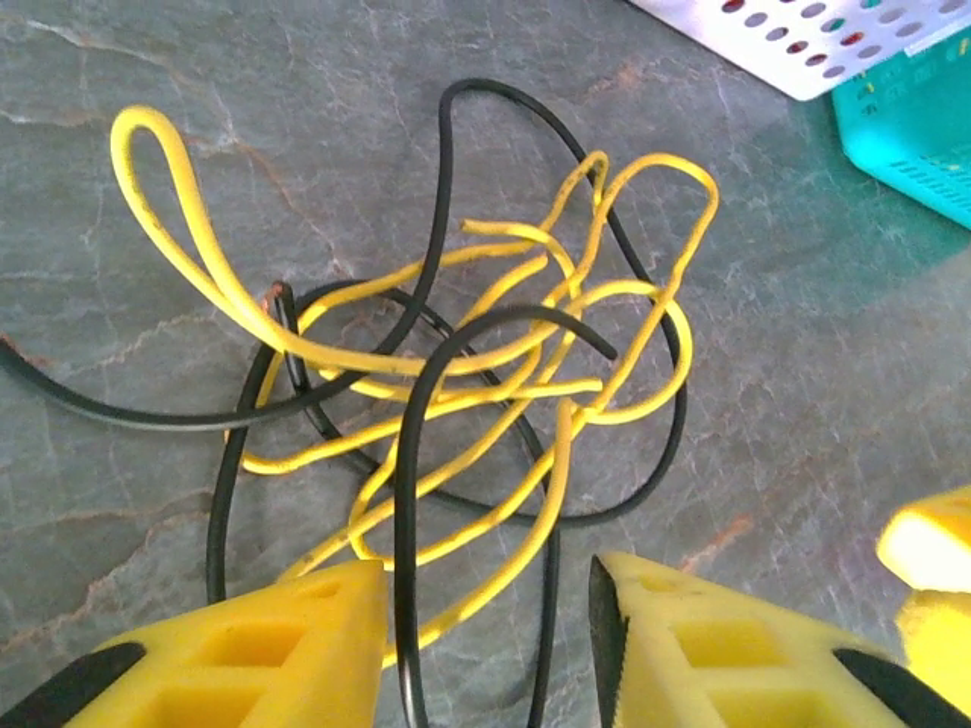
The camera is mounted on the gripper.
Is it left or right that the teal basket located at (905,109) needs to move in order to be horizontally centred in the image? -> left
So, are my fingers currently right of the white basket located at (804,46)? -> No.
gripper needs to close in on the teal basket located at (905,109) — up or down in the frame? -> up
